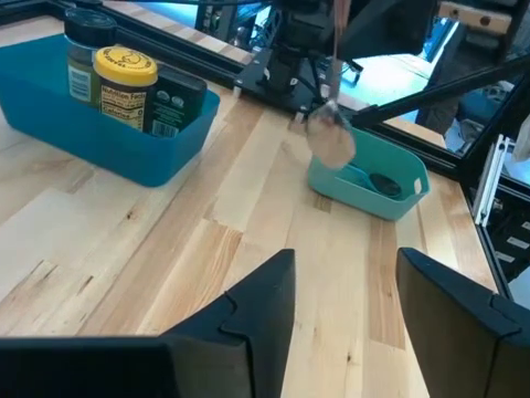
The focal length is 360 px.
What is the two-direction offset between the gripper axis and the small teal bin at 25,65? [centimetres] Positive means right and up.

-30.3, 6.3

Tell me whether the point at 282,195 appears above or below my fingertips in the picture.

Above.

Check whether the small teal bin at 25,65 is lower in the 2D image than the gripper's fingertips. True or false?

False.

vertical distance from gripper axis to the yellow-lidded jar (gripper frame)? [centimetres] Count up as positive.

5.8

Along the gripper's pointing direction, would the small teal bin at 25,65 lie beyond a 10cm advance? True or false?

True.

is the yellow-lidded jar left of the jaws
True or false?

True.

